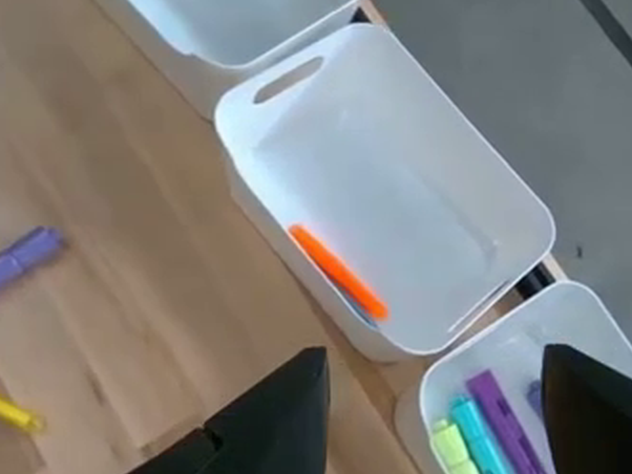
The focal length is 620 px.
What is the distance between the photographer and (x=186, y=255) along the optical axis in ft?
1.367

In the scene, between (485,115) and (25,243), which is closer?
(25,243)

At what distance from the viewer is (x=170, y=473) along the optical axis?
0.065 meters

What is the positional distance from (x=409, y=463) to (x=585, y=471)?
32.8 centimetres

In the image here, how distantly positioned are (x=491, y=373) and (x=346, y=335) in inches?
3.94

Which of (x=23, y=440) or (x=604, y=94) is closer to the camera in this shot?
(x=23, y=440)

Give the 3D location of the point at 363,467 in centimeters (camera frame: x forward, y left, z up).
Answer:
(38.4, -3.1, -14.6)

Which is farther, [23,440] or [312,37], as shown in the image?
[312,37]

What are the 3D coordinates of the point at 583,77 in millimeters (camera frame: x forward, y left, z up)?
(1677, -746, 445)

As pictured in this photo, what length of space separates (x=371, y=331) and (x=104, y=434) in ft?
0.548

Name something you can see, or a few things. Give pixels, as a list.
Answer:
- orange marker (338, 274)

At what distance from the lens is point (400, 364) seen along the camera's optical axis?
413 mm

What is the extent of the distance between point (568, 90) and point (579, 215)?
0.374m

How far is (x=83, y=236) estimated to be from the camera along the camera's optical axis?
409 millimetres

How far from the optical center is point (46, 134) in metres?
0.431

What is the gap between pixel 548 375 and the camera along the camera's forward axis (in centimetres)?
9.8

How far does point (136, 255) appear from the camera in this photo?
1.348 ft

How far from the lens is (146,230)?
0.418 metres
